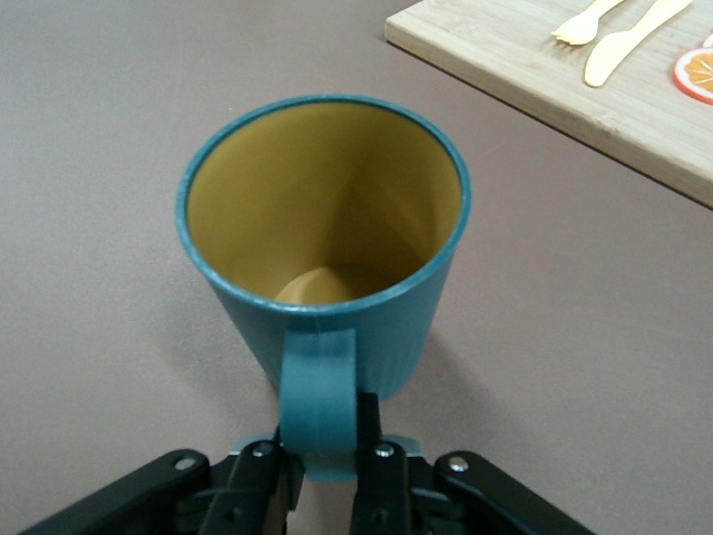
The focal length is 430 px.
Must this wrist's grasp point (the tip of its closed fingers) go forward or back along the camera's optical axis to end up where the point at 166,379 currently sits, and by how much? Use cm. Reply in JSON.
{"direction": "forward", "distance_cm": 2.3}

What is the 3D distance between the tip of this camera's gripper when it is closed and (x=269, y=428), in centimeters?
2.9

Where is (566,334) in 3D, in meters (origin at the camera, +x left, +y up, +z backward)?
(-0.097, -0.029, -0.201)

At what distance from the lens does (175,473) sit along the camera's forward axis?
0.349 ft

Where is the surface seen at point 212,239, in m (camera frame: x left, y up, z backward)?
(0.046, 0.010, -0.134)

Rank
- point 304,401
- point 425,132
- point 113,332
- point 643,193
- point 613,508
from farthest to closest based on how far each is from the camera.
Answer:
point 643,193 > point 113,332 > point 613,508 > point 425,132 > point 304,401

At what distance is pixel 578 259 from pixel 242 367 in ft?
0.584

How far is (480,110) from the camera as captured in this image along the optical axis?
0.981 ft

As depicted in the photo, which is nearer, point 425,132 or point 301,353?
point 301,353

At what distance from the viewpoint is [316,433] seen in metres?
0.099

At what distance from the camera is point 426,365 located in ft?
0.631

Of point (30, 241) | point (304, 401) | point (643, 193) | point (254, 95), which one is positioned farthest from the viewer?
point (254, 95)

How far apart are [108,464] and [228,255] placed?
99 mm

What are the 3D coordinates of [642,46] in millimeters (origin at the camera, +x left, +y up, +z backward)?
(-210, 168, -318)

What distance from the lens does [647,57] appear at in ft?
1.016

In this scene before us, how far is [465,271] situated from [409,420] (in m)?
0.082

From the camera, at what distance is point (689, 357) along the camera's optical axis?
0.195 meters

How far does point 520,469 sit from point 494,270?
95mm

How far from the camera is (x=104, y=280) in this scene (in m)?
0.216

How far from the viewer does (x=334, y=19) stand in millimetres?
372

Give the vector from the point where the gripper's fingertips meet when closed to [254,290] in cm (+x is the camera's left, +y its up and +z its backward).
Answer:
(3.2, 5.5, -1.0)

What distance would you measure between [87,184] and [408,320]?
0.232 m

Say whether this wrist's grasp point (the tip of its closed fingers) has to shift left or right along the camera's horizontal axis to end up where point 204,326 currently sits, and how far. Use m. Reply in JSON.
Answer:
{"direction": "left", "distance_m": 0.063}

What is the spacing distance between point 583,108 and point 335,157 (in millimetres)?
205

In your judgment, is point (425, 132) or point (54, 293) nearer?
point (425, 132)

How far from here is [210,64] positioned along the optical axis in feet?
1.082

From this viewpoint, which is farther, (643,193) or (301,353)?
(643,193)
